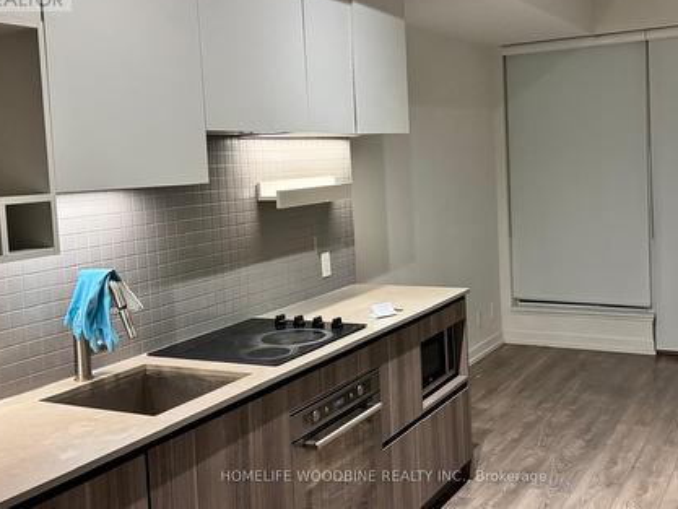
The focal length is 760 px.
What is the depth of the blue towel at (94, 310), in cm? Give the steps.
Opposite edges: (92, 267), (93, 352)
Actual size ≈ 24.1 cm
Size in pixels = √((93 − 92)² + (352 − 267)²) = 85 px
Depth = focal length × actual size / size in pixels = 760 × 24.1 / 85 = 215.5 cm
